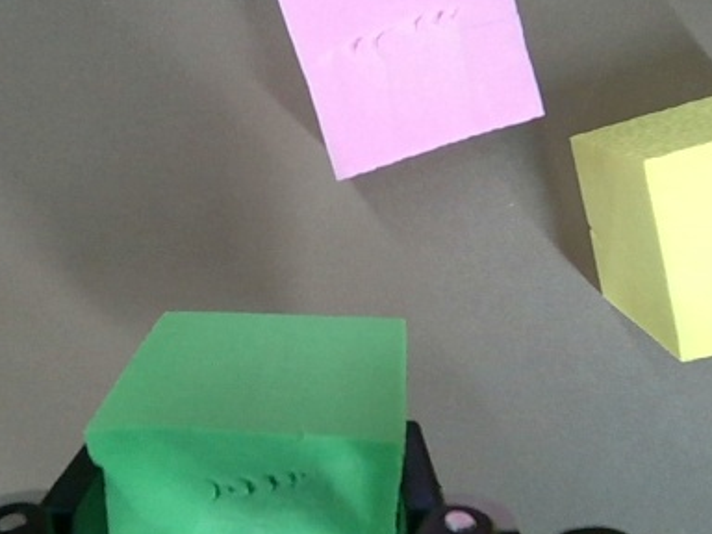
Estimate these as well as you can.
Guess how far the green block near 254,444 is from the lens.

roughly 130mm

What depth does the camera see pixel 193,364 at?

roughly 155mm

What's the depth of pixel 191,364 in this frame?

roughly 155mm

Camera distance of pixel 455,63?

roughly 191mm

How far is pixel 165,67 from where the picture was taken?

roughly 244mm

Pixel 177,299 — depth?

roughly 269mm

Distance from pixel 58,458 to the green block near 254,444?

roughly 191mm

